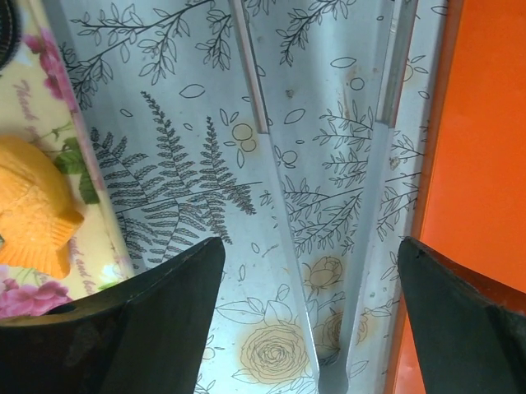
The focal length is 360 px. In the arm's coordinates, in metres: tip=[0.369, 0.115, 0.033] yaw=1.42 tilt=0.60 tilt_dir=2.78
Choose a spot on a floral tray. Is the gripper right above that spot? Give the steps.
Floral tray: pixel (20, 103)
Spot straight below the gripper: (301, 220)
Offset right in the picture ≈ -0.113 m
Offset up in the picture ≈ 0.059 m
Picture right, in the arm's axes = (cos(yaw), sin(yaw)) = (cos(1.42), sin(1.42)) = (0.150, 0.989)
Picture up, in the arm's axes = (-sin(yaw), cos(yaw)) = (-0.989, 0.150)
Move = offset right × picture right + offset up × picture up = -0.113 × (0.150, 0.989) + 0.059 × (-0.989, 0.150) = (-0.075, -0.103) m
Goal = tip + move = (0.369, 0.115) + (-0.075, -0.103) = (0.294, 0.012) m
Length of the move = √((-0.075)² + (-0.103)²) = 0.127 m
Lined up (within 0.02 m)? 0.127 ≥ 0.02, so no
